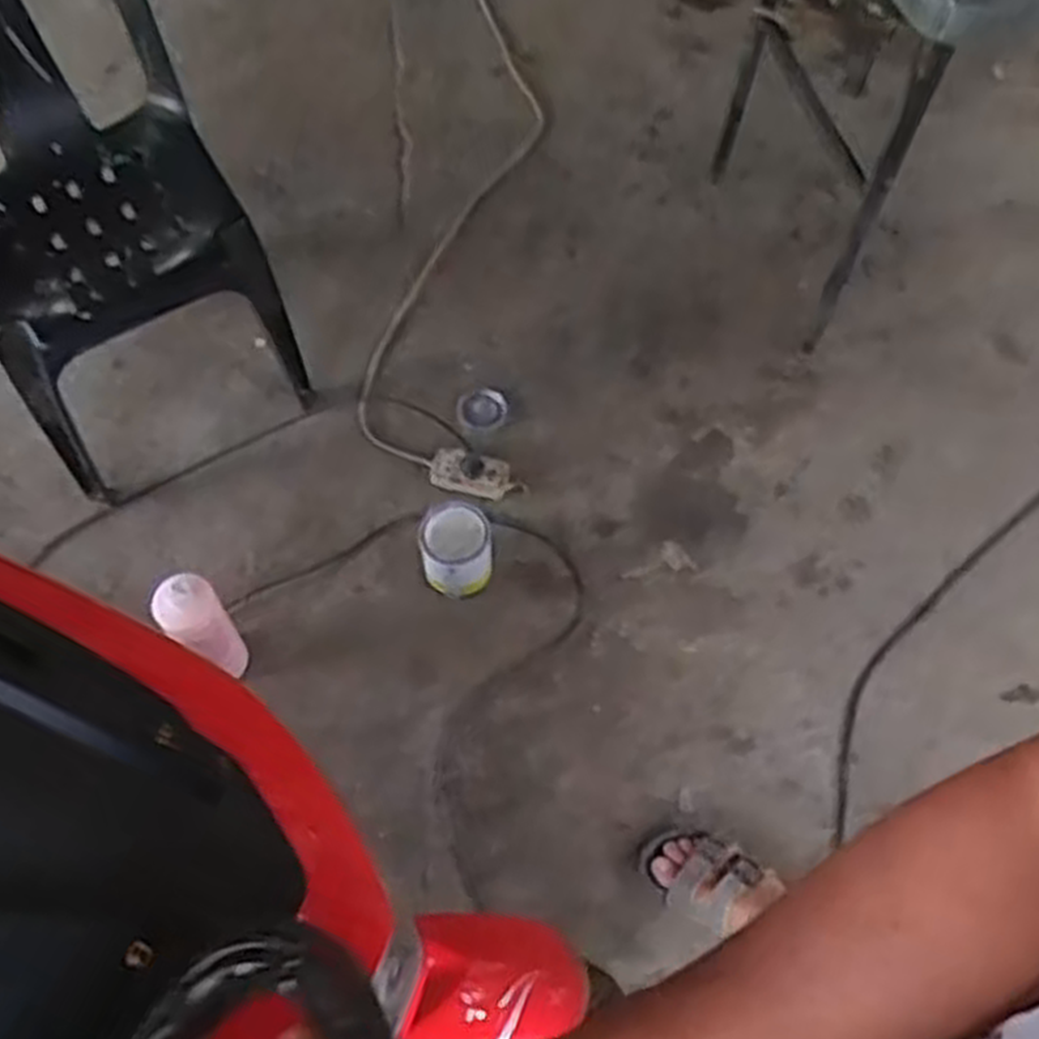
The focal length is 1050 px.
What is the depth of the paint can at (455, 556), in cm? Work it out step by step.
Endpoints: (455, 500), (455, 598)
Actual size ≈ 14.1 cm
Apparent size = 598 - 500 = 98 px
Depth = focal length · actual size / apparent size = 1050 · 14.1 / 98 = 151.1 cm
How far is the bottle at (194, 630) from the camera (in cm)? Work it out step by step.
Endpoints: (151, 598), (249, 658)
Actual size ≈ 15.4 cm
Apparent size = √((249 - 151)² + (658 - 598)²) = 115 px
Depth = focal length · actual size / apparent size = 1050 · 15.4 / 115 = 140.6 cm
